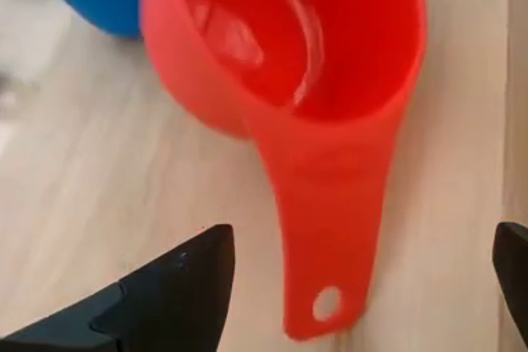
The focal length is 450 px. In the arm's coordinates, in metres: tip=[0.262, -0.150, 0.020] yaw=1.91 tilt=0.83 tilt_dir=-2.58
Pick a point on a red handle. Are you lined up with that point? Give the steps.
Red handle: pixel (323, 223)
Where the gripper would land, going straight down: (380, 281)
Error right in the image ≈ -0.013 m
Error up in the image ≈ 0.013 m
Image right, in the arm's axes = (cos(yaw), sin(yaw)) = (cos(1.91), sin(1.91)) = (-0.333, 0.943)
Image up, in the arm's axes = (-sin(yaw), cos(yaw)) = (-0.943, -0.333)
Move = error right × image right + error up × image up = -0.013 × (-0.333, 0.943) + 0.013 × (-0.943, -0.333) = (-0.008, -0.017) m
Goal = tip + move = (0.262, -0.150) + (-0.008, -0.017) = (0.254, -0.167) m
Length of the move = √((-0.008)² + (-0.017)²) = 0.019 m
Lined up (within 0.02 m)? 0.019 < 0.02, so yes
